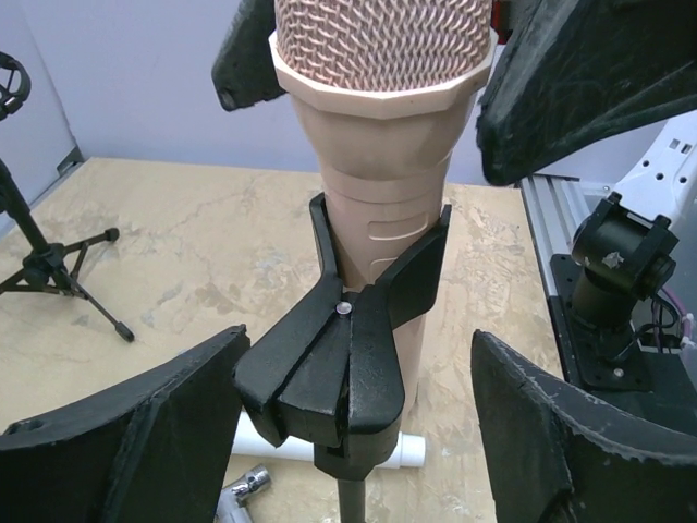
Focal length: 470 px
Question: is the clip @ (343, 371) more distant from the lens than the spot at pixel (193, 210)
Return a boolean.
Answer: False

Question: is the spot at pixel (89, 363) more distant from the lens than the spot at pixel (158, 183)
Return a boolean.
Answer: False

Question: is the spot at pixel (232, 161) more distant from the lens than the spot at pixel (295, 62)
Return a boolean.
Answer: True

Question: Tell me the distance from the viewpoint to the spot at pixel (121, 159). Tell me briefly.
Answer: Maybe 80.2 cm.

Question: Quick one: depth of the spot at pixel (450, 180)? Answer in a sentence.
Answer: The camera is 76.2 cm from the spot at pixel (450, 180).

